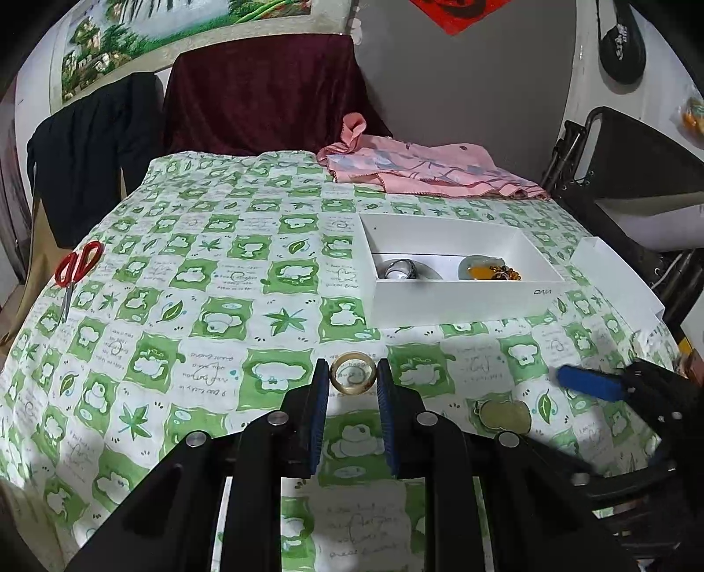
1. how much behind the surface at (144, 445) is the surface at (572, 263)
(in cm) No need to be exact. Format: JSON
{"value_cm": 20}
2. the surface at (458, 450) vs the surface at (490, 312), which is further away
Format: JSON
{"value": "surface at (490, 312)"}
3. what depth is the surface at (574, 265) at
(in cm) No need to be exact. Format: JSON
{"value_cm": 31}
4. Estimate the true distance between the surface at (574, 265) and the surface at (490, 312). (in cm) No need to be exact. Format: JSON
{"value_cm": 25}
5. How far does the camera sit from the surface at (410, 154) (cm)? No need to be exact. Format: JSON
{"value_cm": 54}
